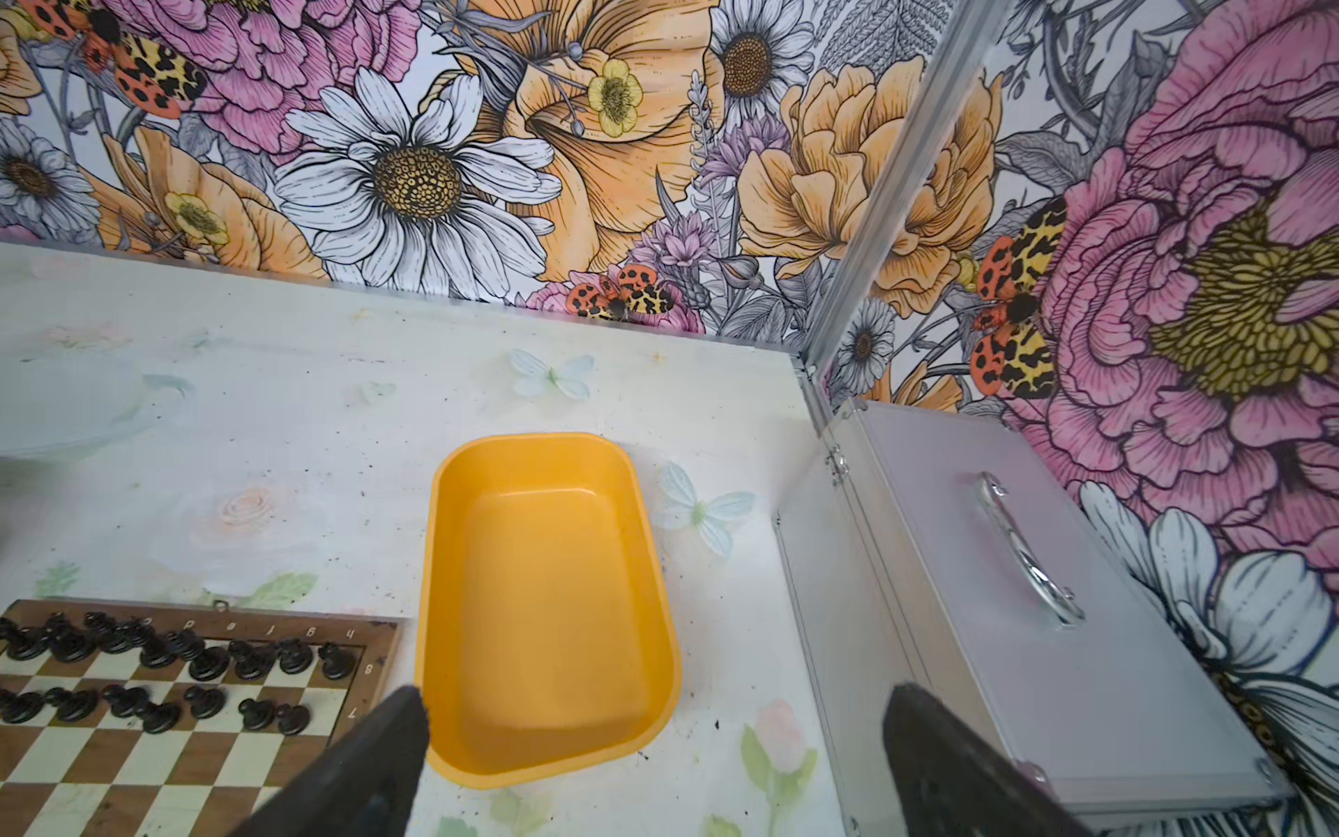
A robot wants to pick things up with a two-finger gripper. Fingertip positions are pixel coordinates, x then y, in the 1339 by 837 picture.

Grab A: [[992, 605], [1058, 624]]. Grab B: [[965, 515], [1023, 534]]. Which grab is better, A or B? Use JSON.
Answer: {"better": "B", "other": "finger_hits_object"}

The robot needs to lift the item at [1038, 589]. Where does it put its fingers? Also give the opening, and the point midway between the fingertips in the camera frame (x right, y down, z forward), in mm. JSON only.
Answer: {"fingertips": [[1001, 566], [1068, 578]], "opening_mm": 46, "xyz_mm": [232, 74, 287]}

